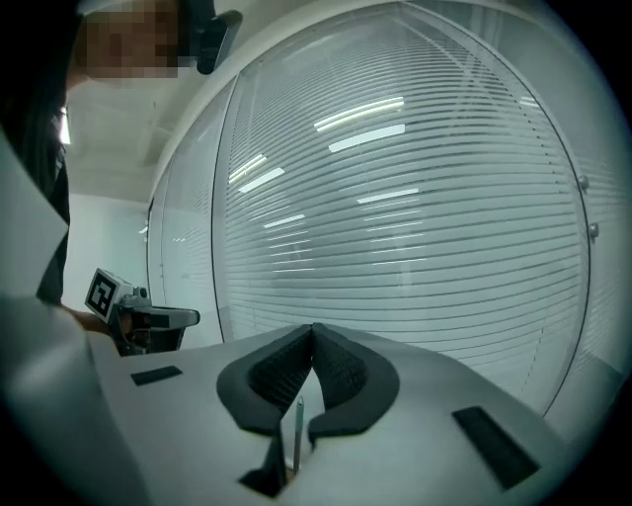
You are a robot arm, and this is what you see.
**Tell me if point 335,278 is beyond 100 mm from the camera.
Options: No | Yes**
Yes

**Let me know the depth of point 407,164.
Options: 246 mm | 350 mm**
246 mm

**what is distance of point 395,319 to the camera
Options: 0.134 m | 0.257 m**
0.257 m

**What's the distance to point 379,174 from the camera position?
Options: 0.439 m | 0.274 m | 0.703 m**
0.274 m

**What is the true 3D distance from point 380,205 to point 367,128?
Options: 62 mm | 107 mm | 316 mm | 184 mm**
184 mm

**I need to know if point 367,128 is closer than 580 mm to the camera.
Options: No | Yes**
Yes

